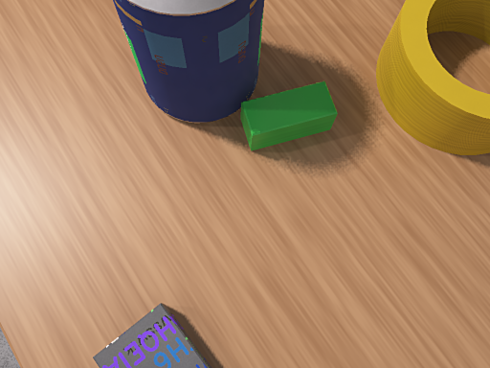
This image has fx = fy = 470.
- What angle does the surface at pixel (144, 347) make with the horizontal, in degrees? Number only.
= 0
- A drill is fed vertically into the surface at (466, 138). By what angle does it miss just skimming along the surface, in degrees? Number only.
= 0
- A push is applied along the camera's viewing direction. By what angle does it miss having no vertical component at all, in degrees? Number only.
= 72
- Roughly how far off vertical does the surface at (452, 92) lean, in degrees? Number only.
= 90
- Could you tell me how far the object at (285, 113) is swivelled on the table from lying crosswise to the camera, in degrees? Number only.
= 16
